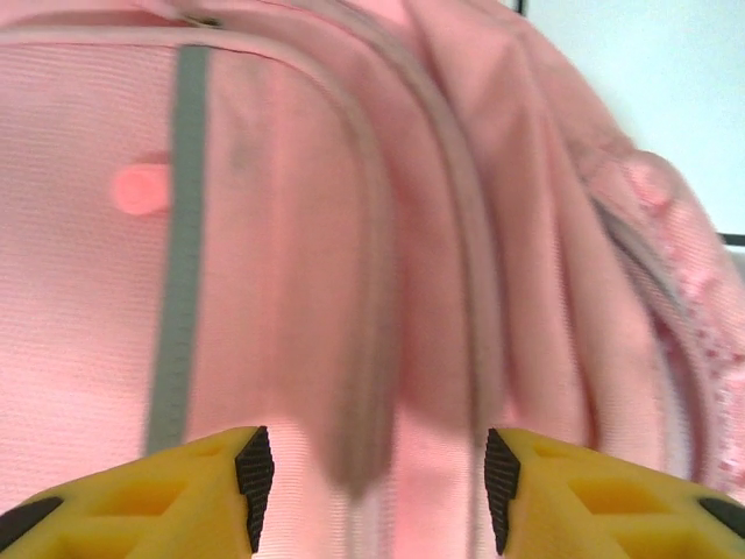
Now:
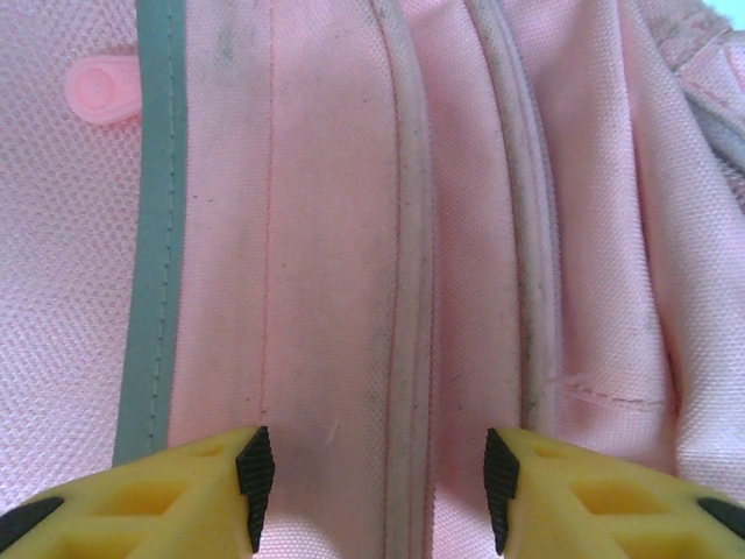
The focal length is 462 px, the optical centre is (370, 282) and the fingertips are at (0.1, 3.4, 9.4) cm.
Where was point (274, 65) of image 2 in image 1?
[274, 173]
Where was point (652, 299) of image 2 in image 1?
[576, 361]
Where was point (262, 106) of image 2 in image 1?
[264, 203]
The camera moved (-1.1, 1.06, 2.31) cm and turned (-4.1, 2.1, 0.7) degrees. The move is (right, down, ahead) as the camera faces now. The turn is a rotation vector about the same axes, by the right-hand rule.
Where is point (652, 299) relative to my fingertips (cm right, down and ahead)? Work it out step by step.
Match in image 1: (576, 361)
Lens distortion: small
Without the rotation = (576, 361) rotated by (4.1, -2.1, -0.7) degrees = (555, 324)
Disparity in x = 555 - 652 = -97 px
Pixels from centre = 555 - 370 = 185 px
Depth = (focal length · move right - pixels from centre · move ahead) / disparity = (462 · (-1.1) - 185 · 2.31) / (-97) = (-508.2 - 427.35) / (-97) = -935.55 / (-97) = 9.6 cm
Right of the camera = (x - centre x) · depth / focal length = (652 - 370) · 9.6 / 462 = 5.9 cm
Down from the camera = (y - centre y) · depth / focal length = (299 - 282) · 9.6 / 462 = 0.4 cm
From the fingertips = (right, down, depth) - fingertips = (5.9, 0.4, 9.6) - (0.1, 3.4, 9.4) = (5.8, -3.0, 0.2) cm
Would closing now pinch that exact spot? no
